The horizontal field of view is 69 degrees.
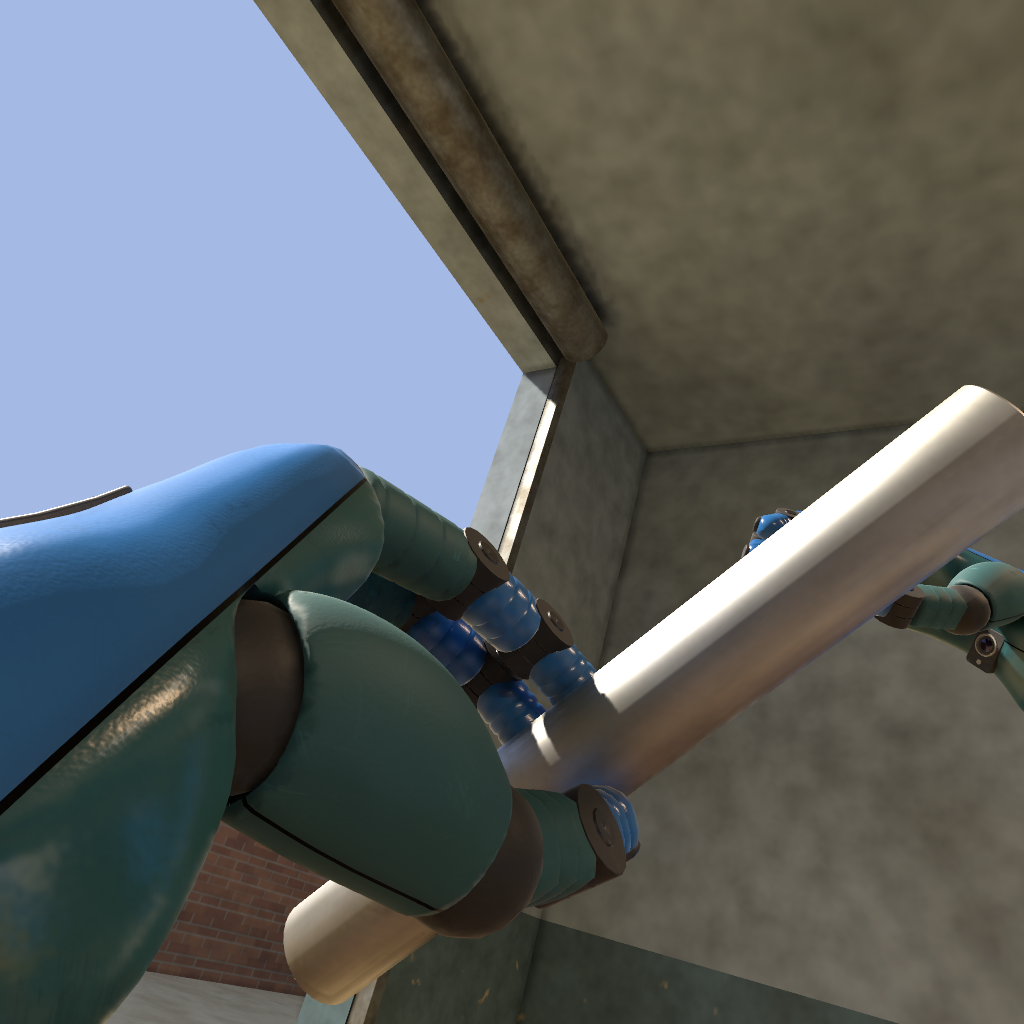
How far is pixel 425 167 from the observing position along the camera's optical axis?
2.227 m

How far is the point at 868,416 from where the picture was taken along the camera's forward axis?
112.68 inches

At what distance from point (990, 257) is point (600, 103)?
1.218 m

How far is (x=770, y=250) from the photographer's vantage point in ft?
7.759

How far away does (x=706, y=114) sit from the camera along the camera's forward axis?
2.058m

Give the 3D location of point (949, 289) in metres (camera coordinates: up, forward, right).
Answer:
(0.685, 2.310, 1.347)

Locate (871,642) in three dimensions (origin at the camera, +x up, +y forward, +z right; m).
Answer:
(-0.428, 2.459, 1.178)

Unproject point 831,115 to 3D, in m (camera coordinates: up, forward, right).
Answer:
(1.042, 1.972, 0.840)

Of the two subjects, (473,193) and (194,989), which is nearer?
(473,193)

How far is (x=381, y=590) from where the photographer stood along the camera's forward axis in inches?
6.62

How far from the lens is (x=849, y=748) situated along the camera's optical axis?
2315mm

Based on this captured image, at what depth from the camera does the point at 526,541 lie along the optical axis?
2.564 m

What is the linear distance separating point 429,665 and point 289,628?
0.061 feet

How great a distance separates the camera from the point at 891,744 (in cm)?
226.2

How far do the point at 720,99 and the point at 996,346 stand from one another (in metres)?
1.239

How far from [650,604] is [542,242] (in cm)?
142.7

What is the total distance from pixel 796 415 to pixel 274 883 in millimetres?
6816

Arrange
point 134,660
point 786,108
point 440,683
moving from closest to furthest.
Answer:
point 134,660 → point 440,683 → point 786,108

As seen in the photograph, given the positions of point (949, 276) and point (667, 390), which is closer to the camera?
point (949, 276)

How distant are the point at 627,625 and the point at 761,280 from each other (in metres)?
1.360

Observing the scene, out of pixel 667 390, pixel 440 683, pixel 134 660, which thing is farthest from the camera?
pixel 667 390

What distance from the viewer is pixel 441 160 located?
7.172ft

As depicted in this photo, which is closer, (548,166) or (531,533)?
(548,166)
